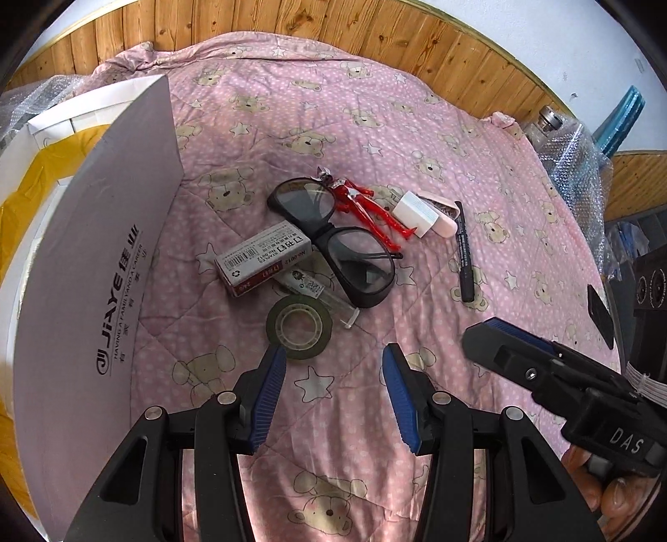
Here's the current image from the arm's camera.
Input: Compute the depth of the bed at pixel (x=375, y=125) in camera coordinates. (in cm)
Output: Approx. 34.1 cm.
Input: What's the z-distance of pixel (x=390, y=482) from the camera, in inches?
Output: Approx. 6.1 in.
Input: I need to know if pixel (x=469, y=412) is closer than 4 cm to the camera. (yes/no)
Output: No.
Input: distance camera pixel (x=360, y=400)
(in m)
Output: Approx. 0.181 m.
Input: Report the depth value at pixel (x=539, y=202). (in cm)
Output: Approx. 40.9 cm.
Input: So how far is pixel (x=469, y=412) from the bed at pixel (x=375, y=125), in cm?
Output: Approx. 39.7 cm.
